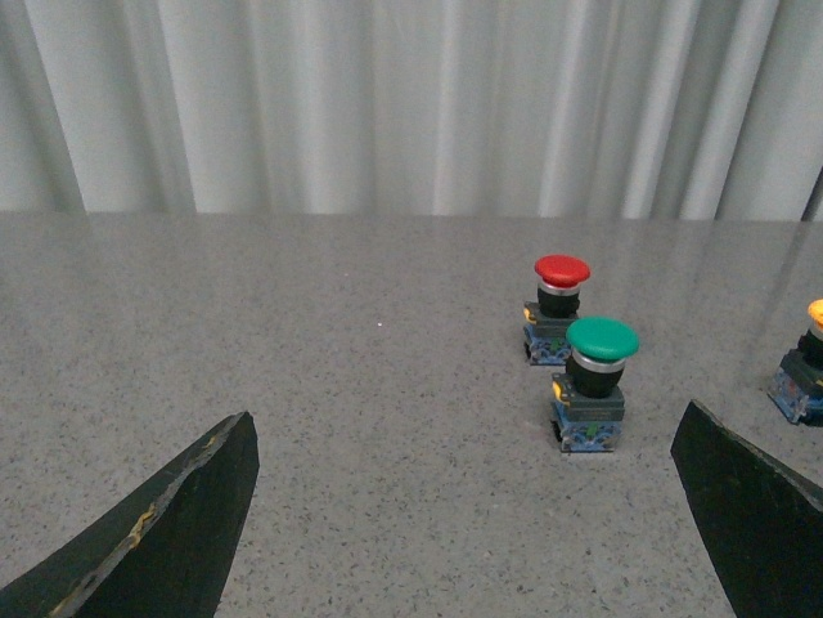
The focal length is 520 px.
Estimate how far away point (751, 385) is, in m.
0.368
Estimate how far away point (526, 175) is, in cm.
67.6
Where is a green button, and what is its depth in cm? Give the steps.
Location: (607, 340)
Edge pixels: (567, 339), (638, 339)
Size in the image = 638 - 567 = 71 px
True size: about 3.7 cm
Depth = focal length * true size / size in the image = 520 * 3.7 / 71 = 27.1 cm
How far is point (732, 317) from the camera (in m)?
0.453
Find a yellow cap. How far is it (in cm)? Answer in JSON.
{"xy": [815, 309], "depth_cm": 31.6}
